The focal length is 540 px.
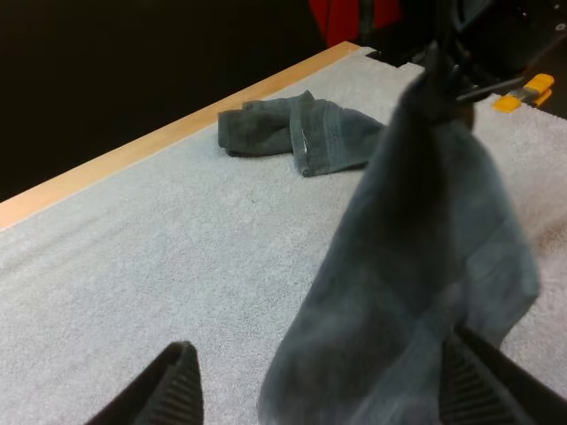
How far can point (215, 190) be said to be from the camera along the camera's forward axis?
623mm

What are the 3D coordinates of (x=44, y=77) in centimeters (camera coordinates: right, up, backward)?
(-36.7, 21.1, -79.2)

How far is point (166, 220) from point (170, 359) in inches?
20.08

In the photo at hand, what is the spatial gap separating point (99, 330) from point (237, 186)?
223 millimetres

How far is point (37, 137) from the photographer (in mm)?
807

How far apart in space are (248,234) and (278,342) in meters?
0.14

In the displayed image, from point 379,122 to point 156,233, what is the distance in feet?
1.04

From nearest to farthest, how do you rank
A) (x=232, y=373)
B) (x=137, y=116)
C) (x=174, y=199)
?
(x=232, y=373), (x=174, y=199), (x=137, y=116)

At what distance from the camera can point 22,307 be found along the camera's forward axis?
20.45 inches

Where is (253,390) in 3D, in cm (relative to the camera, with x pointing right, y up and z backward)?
(-3.4, -13.6, -43.5)

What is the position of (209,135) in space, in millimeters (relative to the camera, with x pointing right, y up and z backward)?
(-114, 114, -707)

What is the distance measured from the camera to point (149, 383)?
0.09 meters

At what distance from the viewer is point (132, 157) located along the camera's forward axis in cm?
67.7

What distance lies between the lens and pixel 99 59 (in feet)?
2.70

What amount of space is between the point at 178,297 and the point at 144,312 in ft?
0.11

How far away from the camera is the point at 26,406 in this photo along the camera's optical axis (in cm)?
44.1

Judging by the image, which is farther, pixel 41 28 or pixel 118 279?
pixel 41 28

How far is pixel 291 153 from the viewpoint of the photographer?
66.1 cm

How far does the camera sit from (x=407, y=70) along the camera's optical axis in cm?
79.2

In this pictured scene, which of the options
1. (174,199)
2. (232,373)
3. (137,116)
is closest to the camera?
(232,373)

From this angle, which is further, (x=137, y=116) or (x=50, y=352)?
(x=137, y=116)

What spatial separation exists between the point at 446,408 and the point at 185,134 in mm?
652
